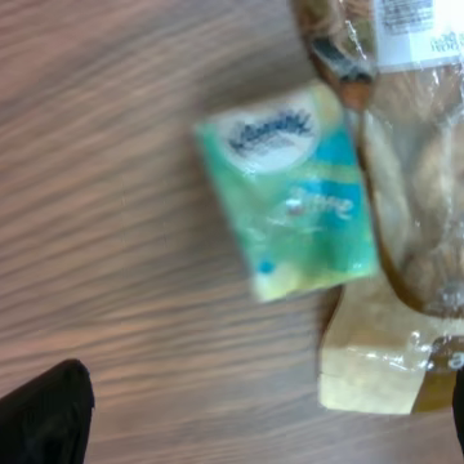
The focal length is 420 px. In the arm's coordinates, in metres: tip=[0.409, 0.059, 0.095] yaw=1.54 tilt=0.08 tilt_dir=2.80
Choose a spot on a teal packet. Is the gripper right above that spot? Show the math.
Teal packet: at (276, 142)
Where the gripper would land: (278, 256)
Offset right in the image ≈ -0.001 m
Offset up in the image ≈ 0.045 m
Image right, in the arm's axes = (cos(yaw), sin(yaw)) = (cos(1.54), sin(1.54)) = (0.031, 1.000)
Image up, in the arm's axes = (-sin(yaw), cos(yaw)) = (-1.000, 0.031)
Move = offset right · image right + offset up · image up = -0.001 · (0.031, 1.000) + 0.045 · (-1.000, 0.031) = (-0.045, 0.000) m
Target = tip + move = (0.409, 0.059) + (-0.045, 0.000) = (0.364, 0.059) m
Length of the move = √((-0.045)² + 0.000²) = 0.045 m
Lined up (within 0.02 m)? 0.045 ≥ 0.02, so no
